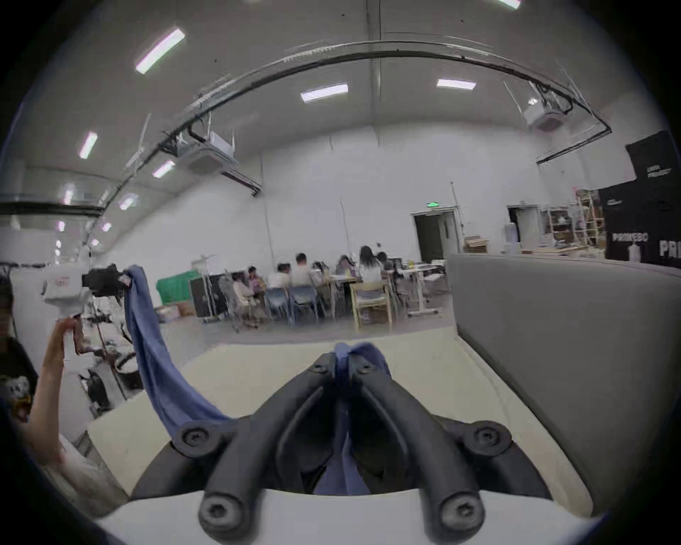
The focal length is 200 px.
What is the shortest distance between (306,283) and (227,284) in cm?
174.4

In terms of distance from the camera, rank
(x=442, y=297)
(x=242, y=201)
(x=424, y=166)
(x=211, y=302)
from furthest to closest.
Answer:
1. (x=242, y=201)
2. (x=424, y=166)
3. (x=211, y=302)
4. (x=442, y=297)

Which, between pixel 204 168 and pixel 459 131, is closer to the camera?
pixel 204 168

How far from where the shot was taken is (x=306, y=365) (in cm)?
114.0

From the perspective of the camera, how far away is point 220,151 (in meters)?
2.75

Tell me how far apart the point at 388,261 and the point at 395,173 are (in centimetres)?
357.4

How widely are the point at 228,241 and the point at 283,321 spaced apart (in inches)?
175.37

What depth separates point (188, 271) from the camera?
7003mm

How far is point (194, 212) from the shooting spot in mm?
6852

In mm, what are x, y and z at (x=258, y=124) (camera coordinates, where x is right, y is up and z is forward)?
(-2442, 4416, 4633)

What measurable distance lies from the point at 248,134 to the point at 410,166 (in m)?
5.25

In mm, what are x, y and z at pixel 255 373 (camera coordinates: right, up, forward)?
(-518, -616, 1079)

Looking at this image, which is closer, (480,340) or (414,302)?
(480,340)

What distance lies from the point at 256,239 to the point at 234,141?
136.50 inches

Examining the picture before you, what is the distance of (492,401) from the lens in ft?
1.65

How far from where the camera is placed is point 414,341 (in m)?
1.22

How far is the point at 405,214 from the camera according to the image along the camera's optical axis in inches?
227.96

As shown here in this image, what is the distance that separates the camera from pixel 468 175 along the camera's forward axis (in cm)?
536.5

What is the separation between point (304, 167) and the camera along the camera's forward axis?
6.09 m

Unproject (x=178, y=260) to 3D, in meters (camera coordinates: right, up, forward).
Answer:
(-7.248, 0.554, 7.187)

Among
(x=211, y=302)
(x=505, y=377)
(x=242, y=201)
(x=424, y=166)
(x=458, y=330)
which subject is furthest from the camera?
(x=242, y=201)

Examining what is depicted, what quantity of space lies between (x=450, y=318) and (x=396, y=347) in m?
1.98

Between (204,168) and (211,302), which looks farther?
(211,302)
